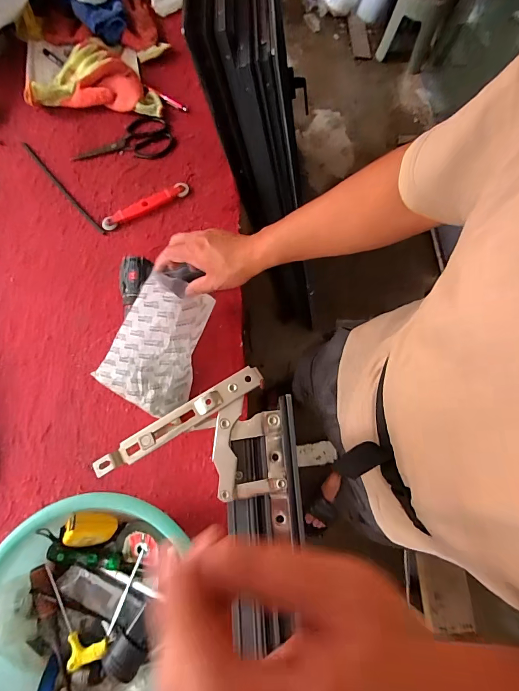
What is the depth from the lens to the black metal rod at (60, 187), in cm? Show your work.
Edge pixels: (22, 143), (103, 234)
Actual span parallel to the image plane: about 25.7 cm
Span in the image = sqrt((103 - 22)^2 + (234 - 143)^2) = 122 px
Focal length: about 360 px
Depth = focal length * actual span / span in the image = 360 * 25.7 / 122 = 75.8 cm
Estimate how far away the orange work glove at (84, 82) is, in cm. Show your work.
Edge pixels: (24, 89), (162, 103)
Actual span parallel to the image plane: about 31.3 cm
Span in the image = sqrt((162 - 24)^2 + (103 - 89)^2) = 139 px
Depth = focal length * actual span / span in the image = 360 * 31.3 / 139 = 81.1 cm
